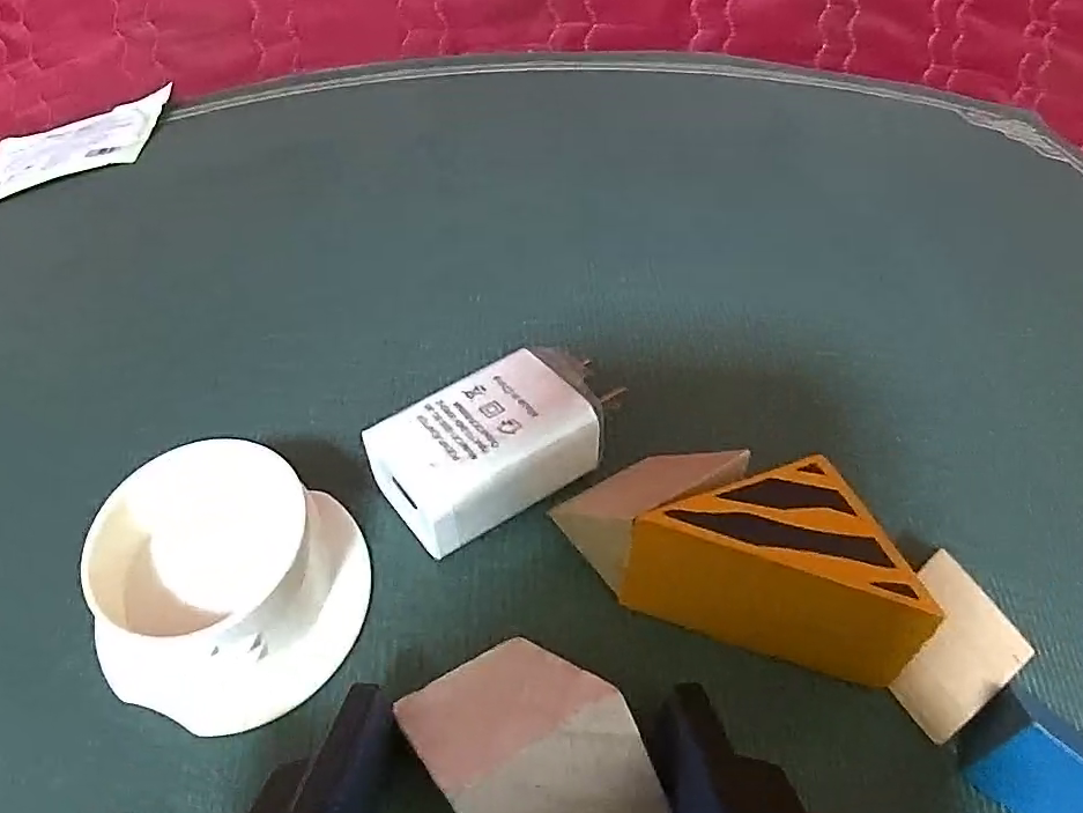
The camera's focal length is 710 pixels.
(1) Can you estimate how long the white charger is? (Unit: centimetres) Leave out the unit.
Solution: 4.9
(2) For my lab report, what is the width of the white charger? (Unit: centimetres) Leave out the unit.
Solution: 3.1
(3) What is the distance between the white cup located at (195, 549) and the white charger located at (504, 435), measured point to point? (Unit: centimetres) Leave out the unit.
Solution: 6.6
